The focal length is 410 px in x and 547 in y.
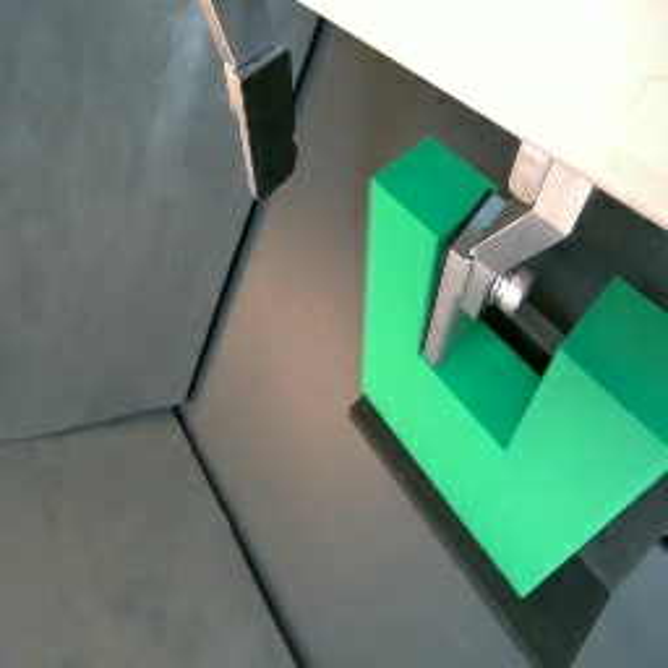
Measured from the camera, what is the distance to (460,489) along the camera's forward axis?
0.171 m

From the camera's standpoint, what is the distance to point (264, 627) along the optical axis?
0.935ft

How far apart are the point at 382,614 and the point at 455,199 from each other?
0.193 meters

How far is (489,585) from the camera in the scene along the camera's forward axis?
17.0 centimetres

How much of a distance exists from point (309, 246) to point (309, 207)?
0.020m

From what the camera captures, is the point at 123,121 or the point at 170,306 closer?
the point at 123,121

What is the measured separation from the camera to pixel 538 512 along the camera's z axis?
5.31 inches

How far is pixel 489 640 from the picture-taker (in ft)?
0.668

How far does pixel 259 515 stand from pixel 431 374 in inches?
7.84

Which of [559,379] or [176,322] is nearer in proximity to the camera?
[559,379]

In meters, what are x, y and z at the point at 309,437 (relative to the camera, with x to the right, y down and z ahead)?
(-0.012, 0.053, 0.277)

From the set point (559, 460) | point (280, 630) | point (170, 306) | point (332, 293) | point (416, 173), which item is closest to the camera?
point (559, 460)

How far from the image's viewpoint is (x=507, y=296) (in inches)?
4.69

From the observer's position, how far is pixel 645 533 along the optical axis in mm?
160

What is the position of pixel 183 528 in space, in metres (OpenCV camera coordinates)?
(-0.113, 0.116, 0.322)

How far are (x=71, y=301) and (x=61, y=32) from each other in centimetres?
14.7

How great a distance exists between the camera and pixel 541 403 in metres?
0.114

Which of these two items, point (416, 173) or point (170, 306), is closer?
point (416, 173)

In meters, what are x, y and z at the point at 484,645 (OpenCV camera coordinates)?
(0.080, 0.119, 0.205)

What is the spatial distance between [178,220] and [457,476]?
24.1 cm

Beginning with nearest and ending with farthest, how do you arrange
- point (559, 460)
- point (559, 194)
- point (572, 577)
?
point (559, 194)
point (559, 460)
point (572, 577)

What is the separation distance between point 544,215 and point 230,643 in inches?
11.31

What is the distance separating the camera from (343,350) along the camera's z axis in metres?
0.259
